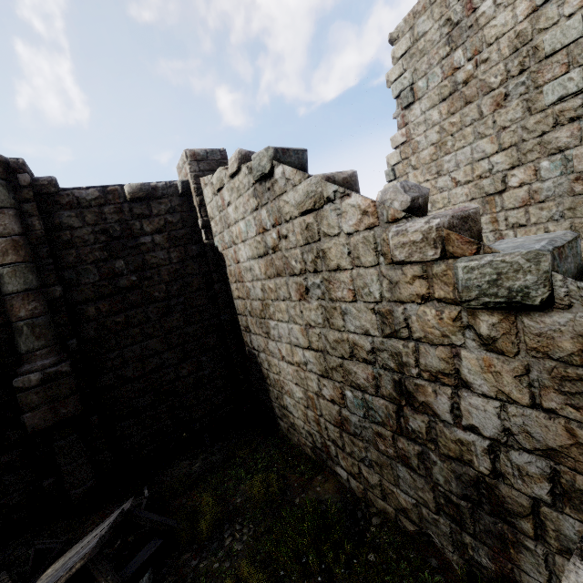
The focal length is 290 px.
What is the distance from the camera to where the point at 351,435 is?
16.4ft

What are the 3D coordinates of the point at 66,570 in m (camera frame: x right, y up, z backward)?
(-3.13, -3.88, -4.05)

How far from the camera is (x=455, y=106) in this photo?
6.87m

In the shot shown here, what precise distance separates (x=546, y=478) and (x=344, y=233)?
128 inches

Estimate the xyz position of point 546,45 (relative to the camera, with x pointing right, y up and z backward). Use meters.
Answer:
(4.50, 4.36, -5.15)

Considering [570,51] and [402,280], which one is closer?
[402,280]

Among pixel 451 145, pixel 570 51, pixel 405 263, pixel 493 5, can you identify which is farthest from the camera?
pixel 451 145

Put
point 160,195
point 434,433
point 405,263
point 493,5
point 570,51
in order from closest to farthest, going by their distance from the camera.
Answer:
point 405,263 < point 434,433 < point 570,51 < point 493,5 < point 160,195

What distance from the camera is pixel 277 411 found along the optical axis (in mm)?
7812

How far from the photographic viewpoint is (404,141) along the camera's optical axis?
8406 millimetres

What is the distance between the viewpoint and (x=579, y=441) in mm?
2357

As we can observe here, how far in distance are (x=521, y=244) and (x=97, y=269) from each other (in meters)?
8.75

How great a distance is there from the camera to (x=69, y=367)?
666 cm

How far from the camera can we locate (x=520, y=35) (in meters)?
5.47

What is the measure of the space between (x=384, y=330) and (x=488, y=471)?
5.88ft

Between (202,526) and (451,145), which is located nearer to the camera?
(202,526)

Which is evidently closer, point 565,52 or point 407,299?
point 407,299

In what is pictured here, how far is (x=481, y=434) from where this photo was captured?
3.04 metres

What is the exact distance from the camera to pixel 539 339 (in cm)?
241

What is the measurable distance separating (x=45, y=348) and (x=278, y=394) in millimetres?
5485

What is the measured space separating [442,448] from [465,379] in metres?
1.07

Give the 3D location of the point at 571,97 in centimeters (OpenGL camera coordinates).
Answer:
(486, 338, -506)

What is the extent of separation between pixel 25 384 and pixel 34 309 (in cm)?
163
